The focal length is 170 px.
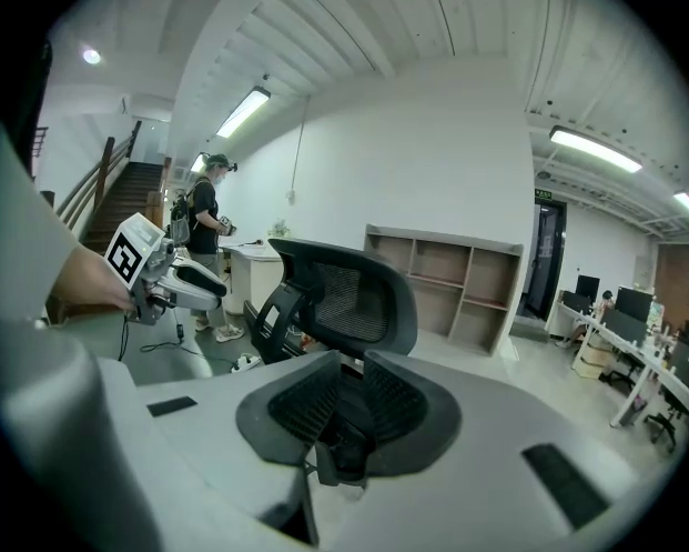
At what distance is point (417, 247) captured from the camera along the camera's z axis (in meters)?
0.994

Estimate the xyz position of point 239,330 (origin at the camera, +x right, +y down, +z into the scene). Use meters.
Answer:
(-0.985, 0.512, 1.396)

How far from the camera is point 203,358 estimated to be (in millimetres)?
981

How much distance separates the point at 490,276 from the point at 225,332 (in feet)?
6.716

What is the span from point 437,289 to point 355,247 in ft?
2.190

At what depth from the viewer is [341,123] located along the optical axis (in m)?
1.231

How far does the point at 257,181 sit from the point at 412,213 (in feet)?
7.140

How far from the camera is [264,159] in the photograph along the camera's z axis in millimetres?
1941

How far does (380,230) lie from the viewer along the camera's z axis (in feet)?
3.684

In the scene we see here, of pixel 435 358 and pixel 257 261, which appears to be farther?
pixel 257 261

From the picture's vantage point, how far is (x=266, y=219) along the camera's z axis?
1952mm

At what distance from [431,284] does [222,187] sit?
433.1 centimetres

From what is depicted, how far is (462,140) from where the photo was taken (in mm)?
741

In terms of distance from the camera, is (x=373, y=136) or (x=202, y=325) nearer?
(x=373, y=136)

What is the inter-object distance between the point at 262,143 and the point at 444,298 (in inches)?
118.34

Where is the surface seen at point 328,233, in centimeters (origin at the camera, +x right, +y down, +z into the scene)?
(-13.6, -36.5, 142.2)

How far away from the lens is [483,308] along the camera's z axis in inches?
30.65

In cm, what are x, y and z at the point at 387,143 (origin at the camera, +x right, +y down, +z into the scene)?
(31.8, -98.9, 103.1)

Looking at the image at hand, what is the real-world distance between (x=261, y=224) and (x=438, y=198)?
2038 millimetres

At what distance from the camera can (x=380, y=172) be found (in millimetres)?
1101

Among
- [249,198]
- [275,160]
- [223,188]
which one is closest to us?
[275,160]

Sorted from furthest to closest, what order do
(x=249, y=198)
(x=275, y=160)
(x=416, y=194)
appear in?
(x=249, y=198) → (x=275, y=160) → (x=416, y=194)

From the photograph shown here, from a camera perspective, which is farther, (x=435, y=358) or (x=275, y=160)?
(x=275, y=160)
